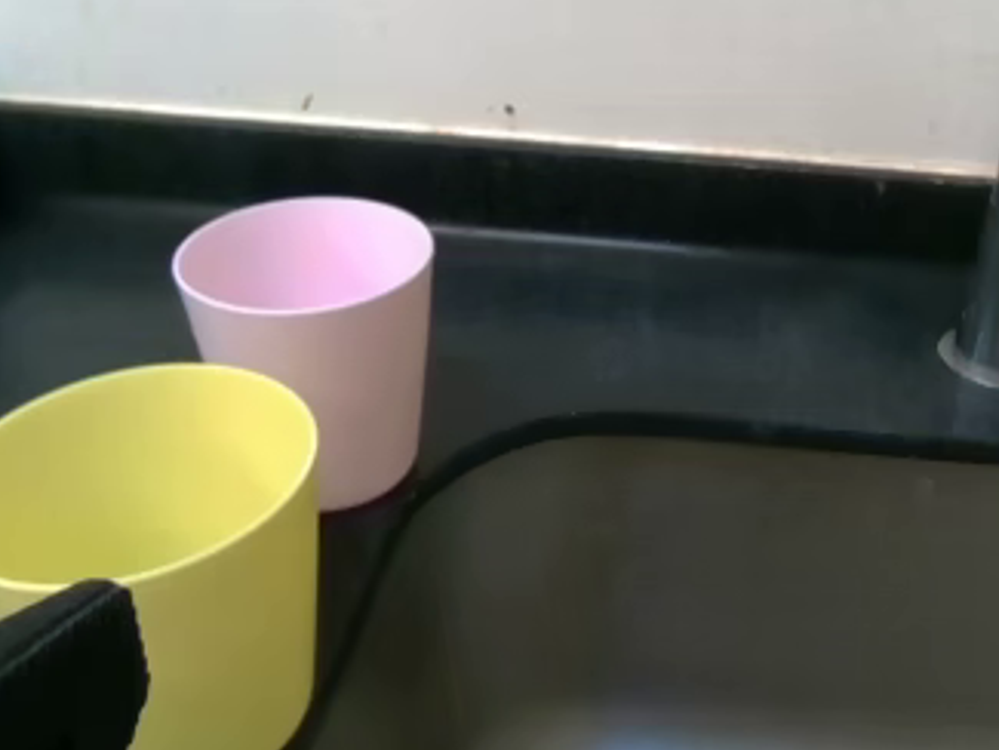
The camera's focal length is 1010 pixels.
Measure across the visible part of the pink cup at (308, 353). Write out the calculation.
Actual span ≈ 6.6 cm
Edges: (201, 353), (425, 353)
Span in pixels = 425 - 201 = 224 px
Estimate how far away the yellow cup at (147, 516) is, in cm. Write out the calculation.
Actual span ≈ 10.0 cm
Edges: (52, 394), (302, 717)
Span in pixels = √((302 - 52)² + (717 - 394)²) = 408 px
Distance from the camera = focal length × actual span / span in pixels = 1010 × 10.0 / 408 = 24.8 cm
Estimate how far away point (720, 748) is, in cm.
27.8
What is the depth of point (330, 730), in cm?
26.5
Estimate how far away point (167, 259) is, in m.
0.47
